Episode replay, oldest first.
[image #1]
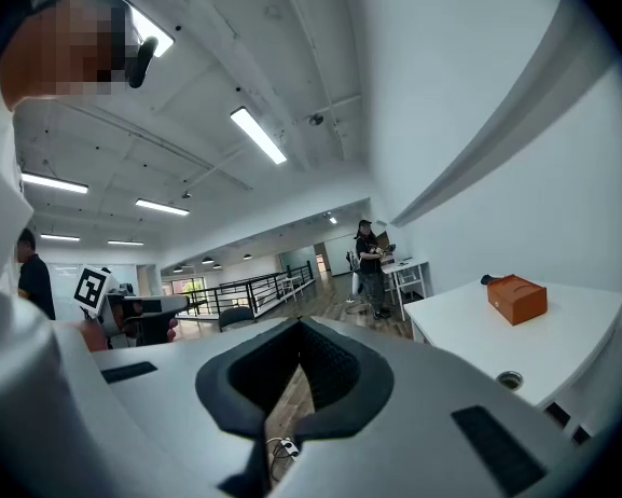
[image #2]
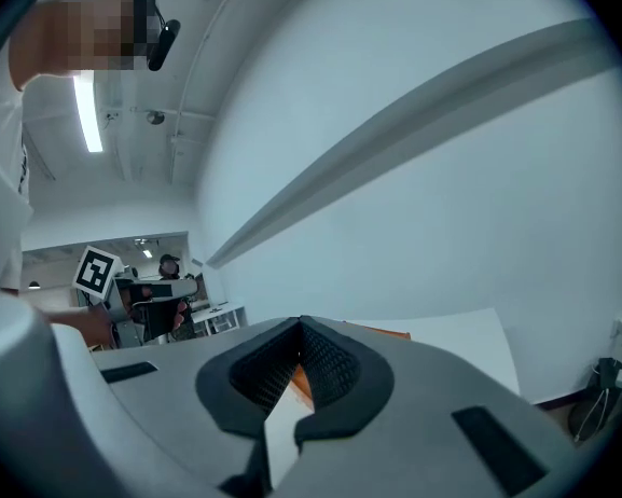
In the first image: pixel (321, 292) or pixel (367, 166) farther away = pixel (321, 292)
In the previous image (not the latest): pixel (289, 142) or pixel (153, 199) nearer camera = pixel (289, 142)
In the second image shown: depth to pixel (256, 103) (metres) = 0.89
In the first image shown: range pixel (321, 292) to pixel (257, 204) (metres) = 3.04
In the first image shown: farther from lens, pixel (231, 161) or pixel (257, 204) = pixel (257, 204)
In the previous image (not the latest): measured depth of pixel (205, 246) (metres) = 4.24
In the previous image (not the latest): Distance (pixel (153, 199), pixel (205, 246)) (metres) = 1.95
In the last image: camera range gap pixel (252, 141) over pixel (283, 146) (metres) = 0.20
